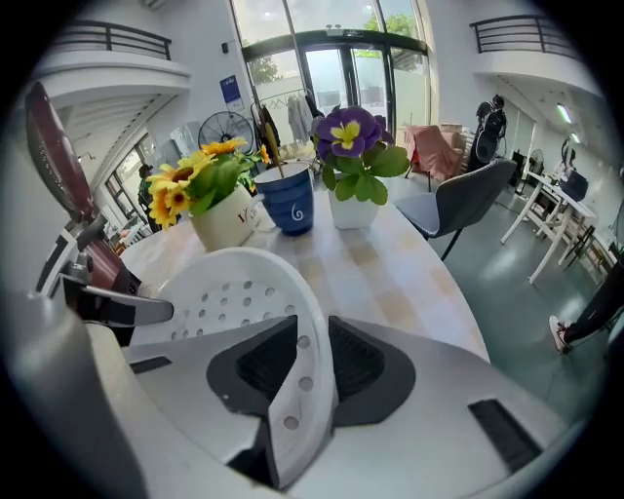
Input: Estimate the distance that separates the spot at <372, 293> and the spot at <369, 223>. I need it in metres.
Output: 0.105 m
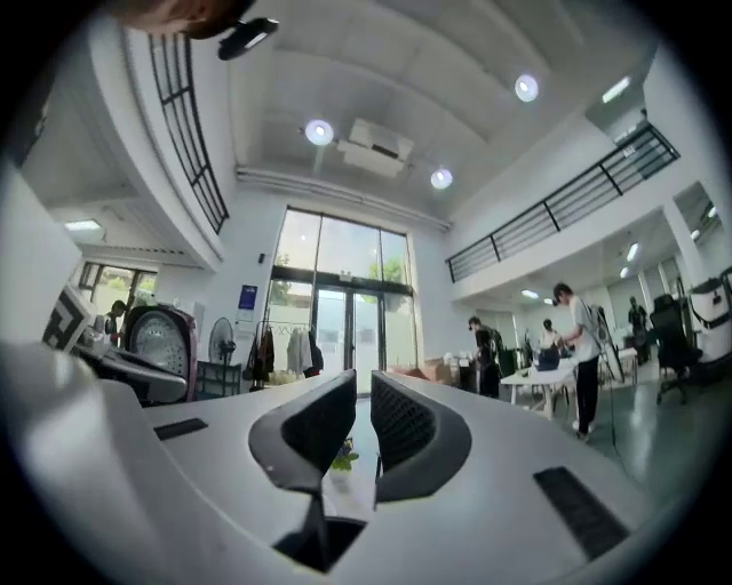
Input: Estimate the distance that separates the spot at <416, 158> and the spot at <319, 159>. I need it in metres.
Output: 2.540 m
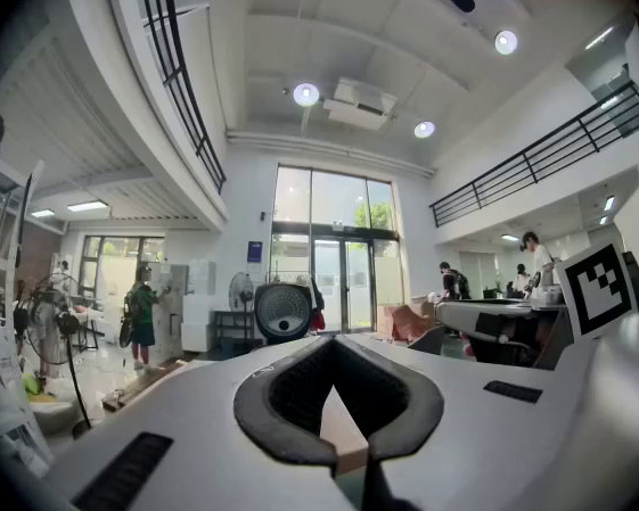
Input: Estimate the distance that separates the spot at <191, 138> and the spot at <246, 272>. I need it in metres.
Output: 2.575 m
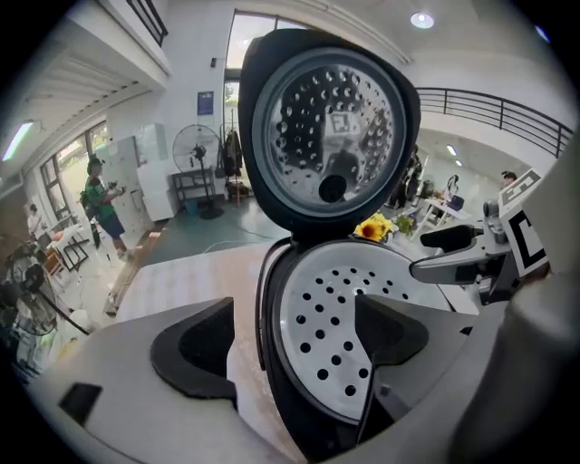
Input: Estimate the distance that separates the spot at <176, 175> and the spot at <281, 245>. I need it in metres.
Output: 2.816 m
